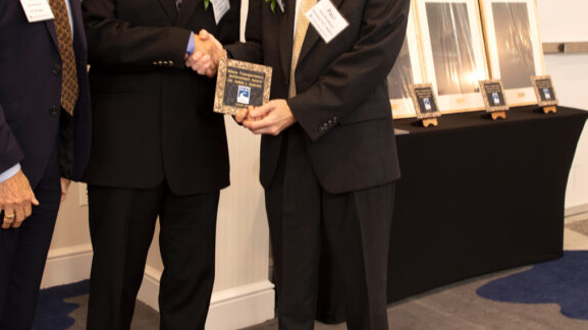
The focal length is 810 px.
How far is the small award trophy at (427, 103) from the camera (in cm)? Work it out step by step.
Edges: (420, 83), (431, 126)
True size ≈ 21.0 cm
Size in the image = √((431 − 420)² + (126 − 83)²) = 44 px
Depth = focal length × true size / size in the image = 810 × 21.0 / 44 = 386.6 cm
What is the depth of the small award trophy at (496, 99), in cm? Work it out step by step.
Edges: (490, 79), (499, 119)
True size ≈ 20.5 cm
Size in the image = √((499 − 490)² + (119 − 79)²) = 41 px
Depth = focal length × true size / size in the image = 810 × 20.5 / 41 = 405.0 cm
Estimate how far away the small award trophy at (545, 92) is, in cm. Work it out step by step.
Edges: (540, 75), (551, 113)
True size ≈ 21.4 cm
Size in the image = √((551 − 540)² + (113 − 75)²) = 40 px
Depth = focal length × true size / size in the image = 810 × 21.4 / 40 = 433.4 cm
